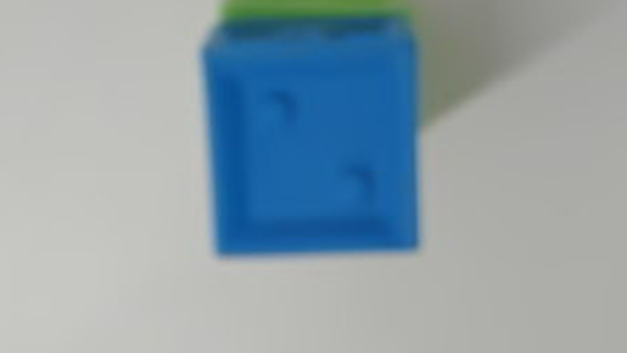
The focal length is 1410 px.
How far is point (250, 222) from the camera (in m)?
0.364
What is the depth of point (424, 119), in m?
0.459
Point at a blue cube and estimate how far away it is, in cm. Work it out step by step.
Position in the image: (309, 96)
Endpoints: (212, 138), (416, 134)
Apparent size = sqrt((416 - 212)^2 + (138 - 134)^2) = 204 px
True size: about 5.1 cm
Depth = focal length * true size / apparent size = 1410 * 5.1 / 204 = 35.2 cm
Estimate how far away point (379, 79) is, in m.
0.354
